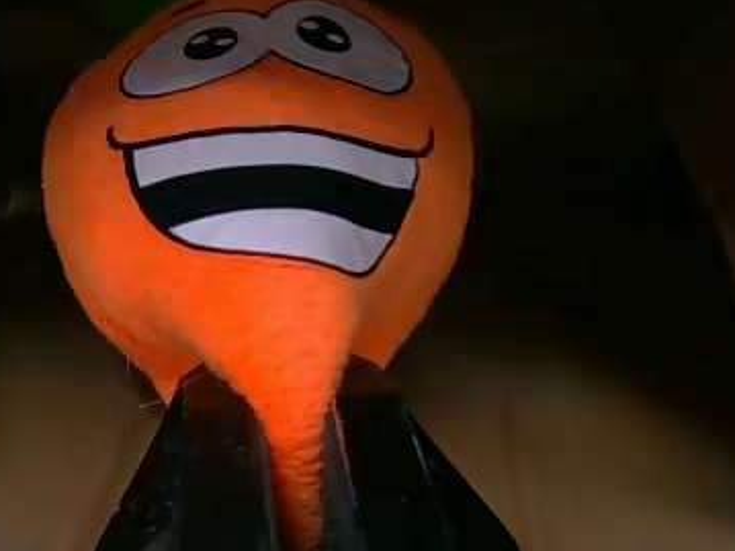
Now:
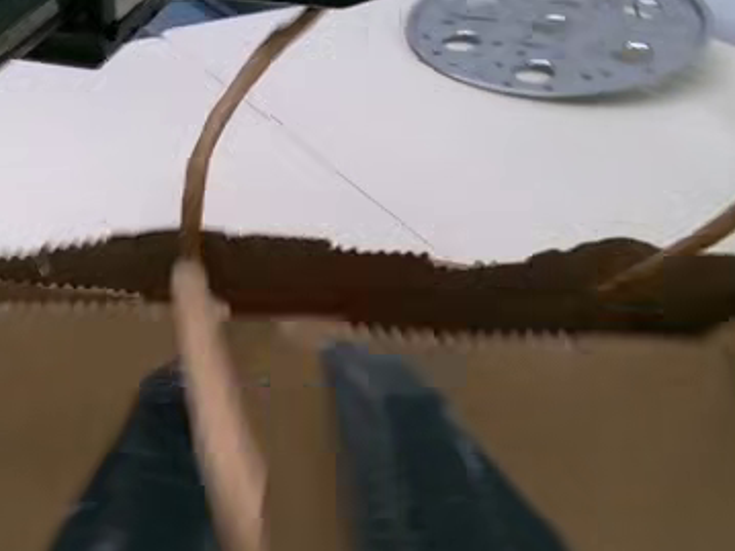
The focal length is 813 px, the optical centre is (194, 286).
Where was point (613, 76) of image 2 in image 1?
out of view
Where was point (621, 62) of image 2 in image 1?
out of view
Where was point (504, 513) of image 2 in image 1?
on the gripper
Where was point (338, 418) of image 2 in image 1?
on the gripper
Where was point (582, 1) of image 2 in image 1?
out of view
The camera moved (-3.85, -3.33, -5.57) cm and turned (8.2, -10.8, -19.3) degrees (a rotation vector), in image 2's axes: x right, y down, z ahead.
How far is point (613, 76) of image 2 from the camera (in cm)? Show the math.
Match in image 1: out of view, so can't triangulate
Depth ≈ 55.5 cm
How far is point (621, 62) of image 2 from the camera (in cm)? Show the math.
Match in image 1: out of view, so can't triangulate
Depth ≈ 56.6 cm
